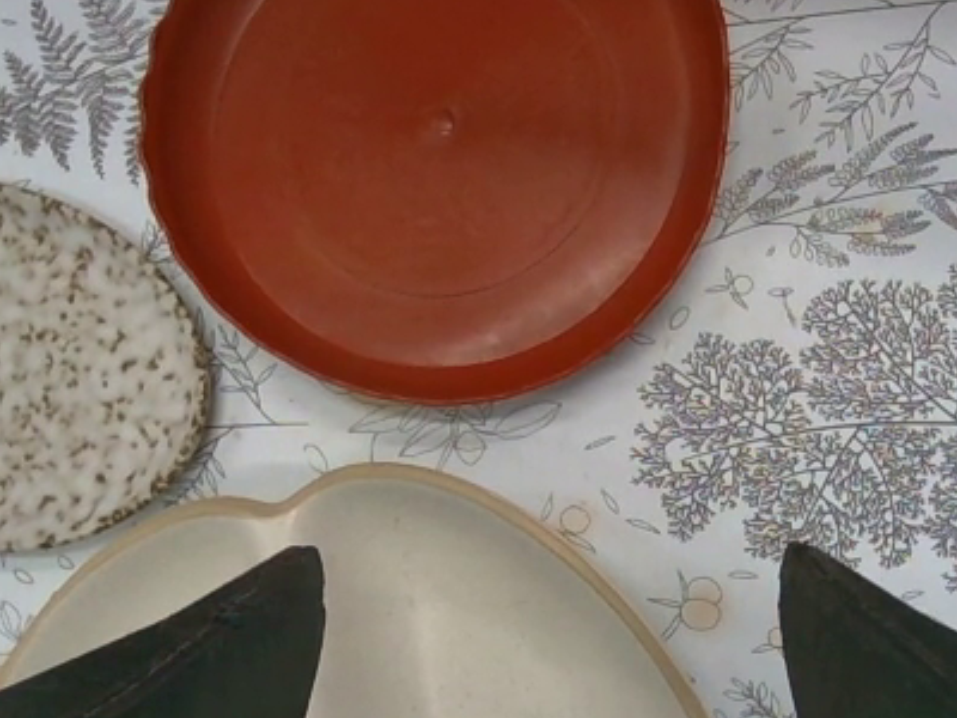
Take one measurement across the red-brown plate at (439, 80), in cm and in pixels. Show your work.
Physical span ≈ 17.0 cm
Opposite edges: (144, 134), (726, 134)
Span in the image = 726 - 144 = 582 px
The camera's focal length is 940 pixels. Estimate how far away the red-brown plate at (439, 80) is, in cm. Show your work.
Depth = focal length · physical span / span in the image = 940 · 17.0 / 582 = 27.5 cm
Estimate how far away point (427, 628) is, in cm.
25.9
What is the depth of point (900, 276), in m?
0.26
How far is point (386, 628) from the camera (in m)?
0.26
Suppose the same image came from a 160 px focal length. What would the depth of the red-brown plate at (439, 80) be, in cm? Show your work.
Depth = focal length · physical span / span in the image = 160 · 17.0 / 582 = 4.7 cm
